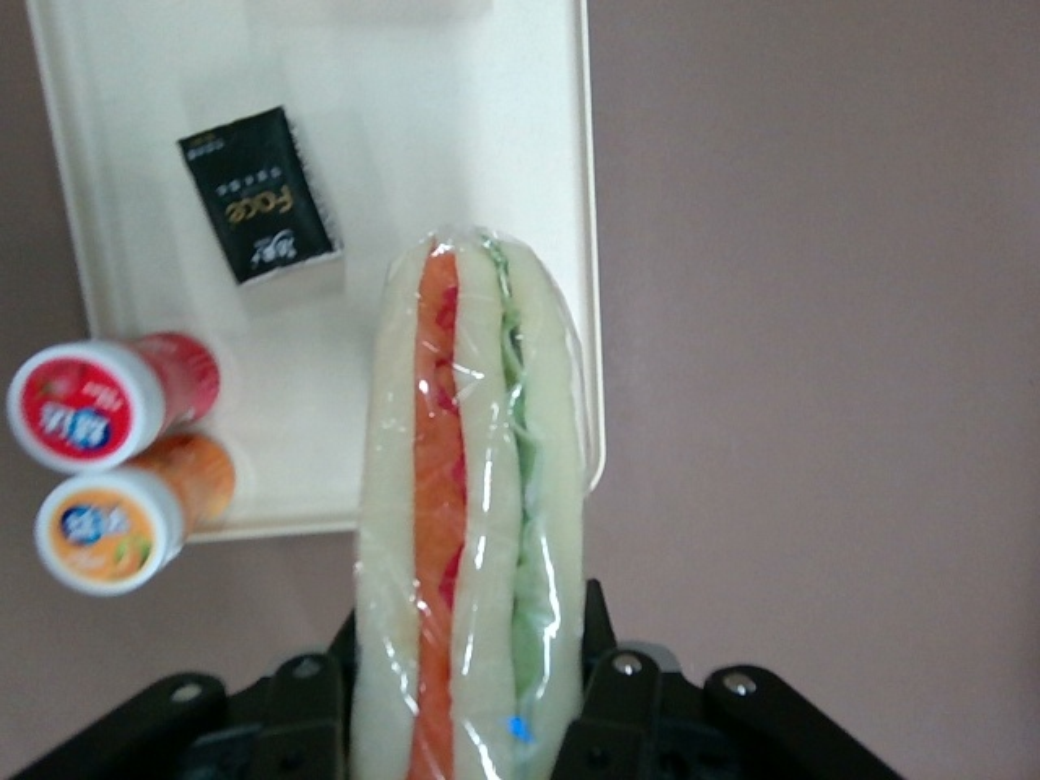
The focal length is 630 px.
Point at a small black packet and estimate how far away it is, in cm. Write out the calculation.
Location: (257, 195)
Edges: (230, 124), (283, 269)
Size in the image = √((283 - 230)² + (269 - 124)²) = 154 px
Real size ≈ 7.1 cm
Depth = focal length · real size / size in the image = 630 · 7.1 / 154 = 29.0 cm
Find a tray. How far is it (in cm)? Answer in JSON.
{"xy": [488, 147], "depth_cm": 32.7}
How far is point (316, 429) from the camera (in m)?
0.349
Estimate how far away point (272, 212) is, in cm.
29.9
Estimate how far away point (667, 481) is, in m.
0.369
